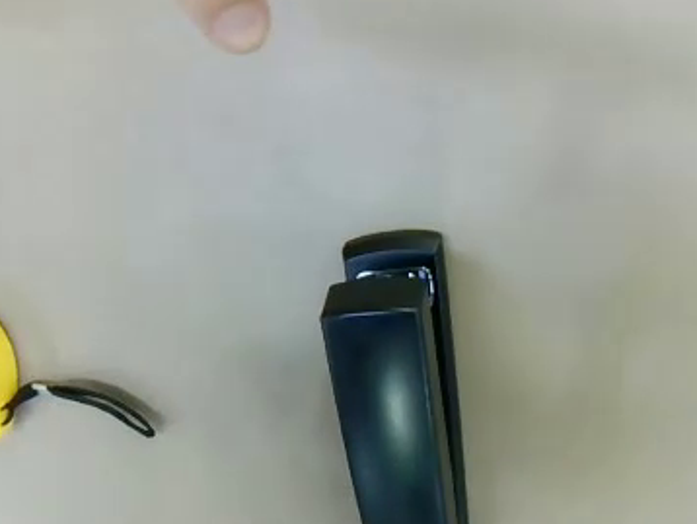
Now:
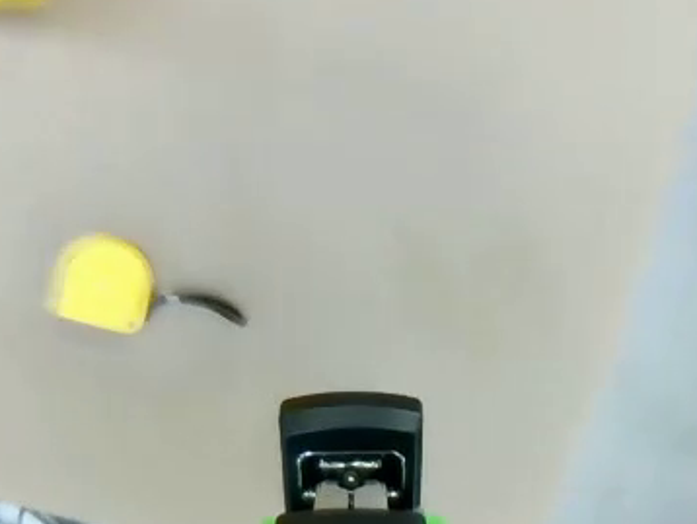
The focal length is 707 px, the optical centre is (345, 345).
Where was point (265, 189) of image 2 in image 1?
[148, 193]
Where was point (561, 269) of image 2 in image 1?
out of view
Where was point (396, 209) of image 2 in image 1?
[400, 206]
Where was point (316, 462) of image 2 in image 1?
moved
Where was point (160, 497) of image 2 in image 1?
out of view
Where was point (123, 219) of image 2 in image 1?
out of view
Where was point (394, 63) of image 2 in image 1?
out of view
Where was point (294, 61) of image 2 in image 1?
out of view
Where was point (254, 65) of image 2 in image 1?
out of view
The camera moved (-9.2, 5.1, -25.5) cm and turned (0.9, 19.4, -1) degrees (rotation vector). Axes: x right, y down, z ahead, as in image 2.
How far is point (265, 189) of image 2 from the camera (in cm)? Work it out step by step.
In image 1: (148, 193)
Lens distortion: too large to triangulate
Depth ≈ 46.0 cm
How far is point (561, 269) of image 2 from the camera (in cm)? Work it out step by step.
In image 1: out of view, so can't triangulate
Depth ≈ 50.0 cm
